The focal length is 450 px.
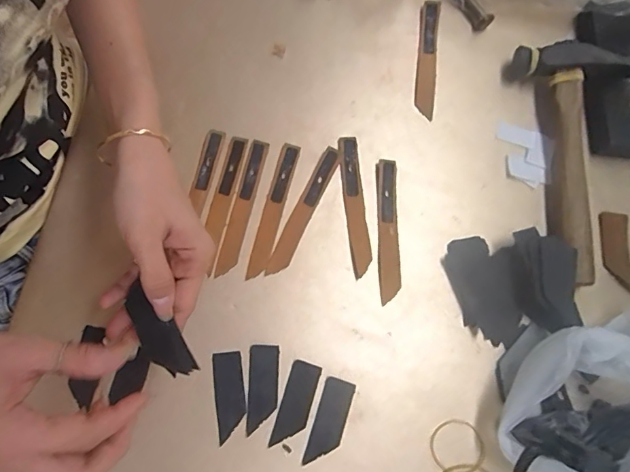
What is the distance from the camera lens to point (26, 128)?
303 mm

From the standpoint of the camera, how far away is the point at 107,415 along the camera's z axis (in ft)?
0.779

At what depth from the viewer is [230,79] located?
1.358ft

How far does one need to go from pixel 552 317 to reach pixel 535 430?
8.5 cm

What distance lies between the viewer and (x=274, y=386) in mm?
350

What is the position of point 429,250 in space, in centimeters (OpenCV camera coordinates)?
(9.2, 1.2, 39.9)

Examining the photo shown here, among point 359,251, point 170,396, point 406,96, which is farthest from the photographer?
point 406,96

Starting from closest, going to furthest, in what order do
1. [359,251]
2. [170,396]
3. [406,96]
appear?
[170,396], [359,251], [406,96]

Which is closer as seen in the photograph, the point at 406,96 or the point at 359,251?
the point at 359,251

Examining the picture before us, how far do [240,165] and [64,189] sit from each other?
156 mm

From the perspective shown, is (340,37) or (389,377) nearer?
(389,377)

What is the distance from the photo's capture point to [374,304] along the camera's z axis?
1.246 feet

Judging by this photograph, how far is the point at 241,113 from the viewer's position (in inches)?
15.84

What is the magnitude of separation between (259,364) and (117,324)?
0.382 ft

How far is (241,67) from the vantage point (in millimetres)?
420

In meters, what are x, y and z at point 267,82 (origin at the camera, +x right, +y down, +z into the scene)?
(-0.047, -0.146, 0.419)

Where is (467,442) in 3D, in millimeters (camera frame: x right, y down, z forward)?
(111, 155, 364)

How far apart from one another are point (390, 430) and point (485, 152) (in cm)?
25.2

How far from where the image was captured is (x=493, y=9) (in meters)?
0.454

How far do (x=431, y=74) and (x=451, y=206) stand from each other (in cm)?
13.0

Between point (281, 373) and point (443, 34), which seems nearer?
point (281, 373)

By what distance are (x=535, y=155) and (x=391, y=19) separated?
0.610 ft

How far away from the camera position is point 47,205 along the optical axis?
1.194ft
